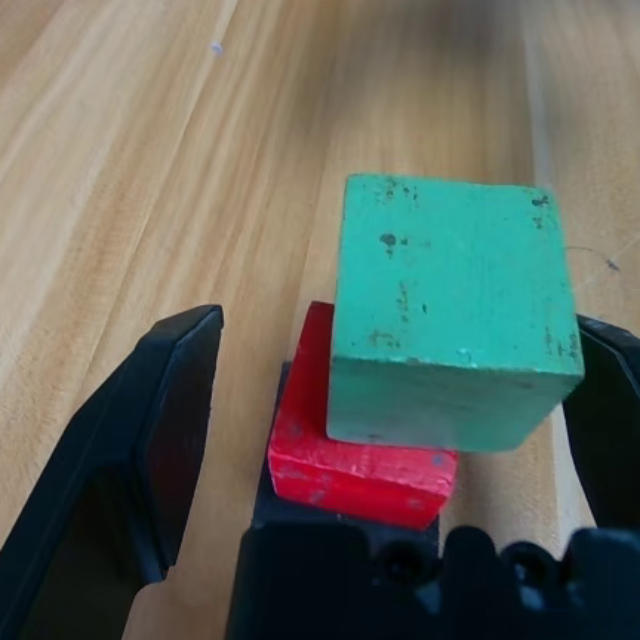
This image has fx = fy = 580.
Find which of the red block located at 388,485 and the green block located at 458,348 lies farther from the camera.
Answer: the red block
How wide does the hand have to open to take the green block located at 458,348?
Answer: 0.041 metres
